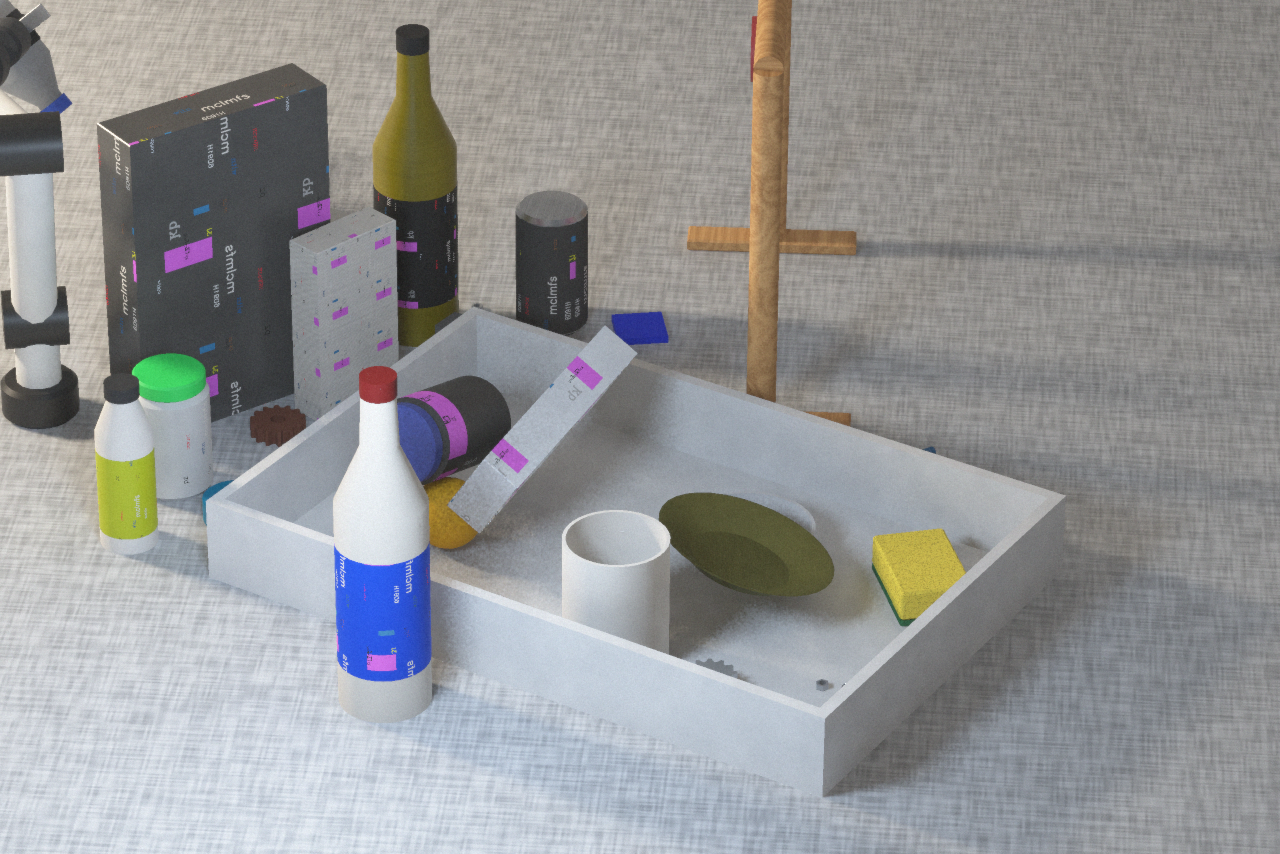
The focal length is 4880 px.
> Which sits closer to the camera, pixel (124, 26) or the box near (213, 229), in this frame?
box near (213, 229)
> i need the depth for pixel (951, 542)
Answer in meters. Leave out the unit.
4.17
> How far off is the jar near (451, 426) from whoever took this picture? Answer in meters. Leave out the unit.
4.10
